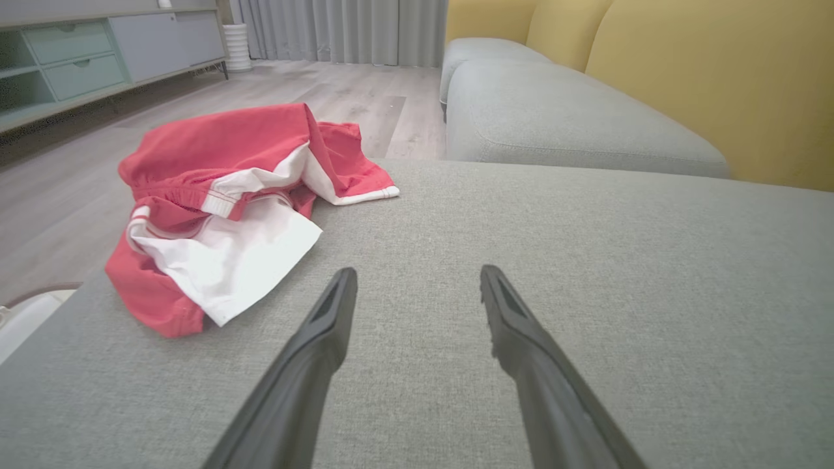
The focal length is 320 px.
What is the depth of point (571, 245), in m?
0.28
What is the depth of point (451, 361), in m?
0.20
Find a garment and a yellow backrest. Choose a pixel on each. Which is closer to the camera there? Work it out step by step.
Garment: at (227, 173), depth ≈ 24.7 cm
Yellow backrest: at (722, 60), depth ≈ 72.0 cm
Compare the depths: 24.7 < 72.0
Closer: garment
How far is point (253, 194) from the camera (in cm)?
25.5
